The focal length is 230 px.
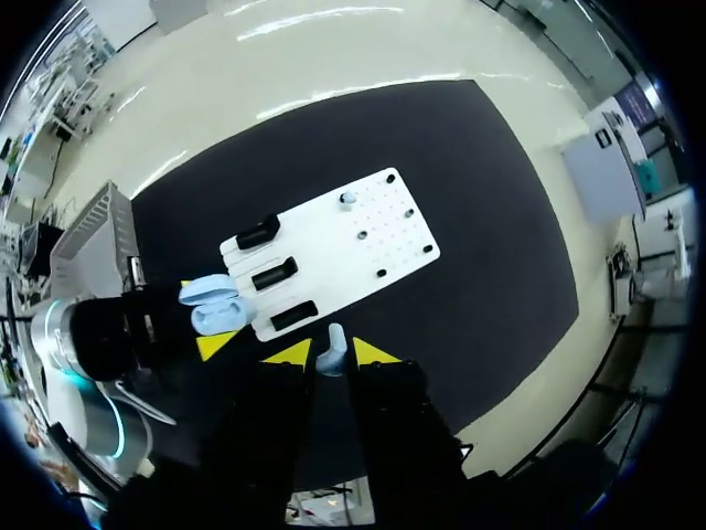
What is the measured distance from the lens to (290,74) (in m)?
0.38

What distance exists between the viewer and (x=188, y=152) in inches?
13.47

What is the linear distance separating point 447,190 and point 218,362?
0.46 metres

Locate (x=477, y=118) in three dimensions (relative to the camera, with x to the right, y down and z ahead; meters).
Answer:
(0.305, -0.308, 0.383)

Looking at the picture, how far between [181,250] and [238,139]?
0.698 feet

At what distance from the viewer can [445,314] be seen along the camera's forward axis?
329 mm

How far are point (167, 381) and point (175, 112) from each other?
0.56 metres

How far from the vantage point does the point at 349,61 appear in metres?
0.39

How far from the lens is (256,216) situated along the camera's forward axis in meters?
0.33

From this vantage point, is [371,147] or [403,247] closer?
[403,247]

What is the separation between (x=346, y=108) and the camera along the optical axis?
1.189 feet

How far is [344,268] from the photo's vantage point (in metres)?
0.32

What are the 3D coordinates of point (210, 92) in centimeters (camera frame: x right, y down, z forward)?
(-29.0, -37.1, 36.4)

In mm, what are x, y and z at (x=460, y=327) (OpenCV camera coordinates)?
(194, 112, 328)

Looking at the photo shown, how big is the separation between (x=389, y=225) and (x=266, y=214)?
0.599 feet

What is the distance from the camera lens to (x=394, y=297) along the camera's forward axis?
1.074ft

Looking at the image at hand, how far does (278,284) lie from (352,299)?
104 mm

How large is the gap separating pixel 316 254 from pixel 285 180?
0.13 metres

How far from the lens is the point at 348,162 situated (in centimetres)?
34.8

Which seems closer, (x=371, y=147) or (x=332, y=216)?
(x=332, y=216)
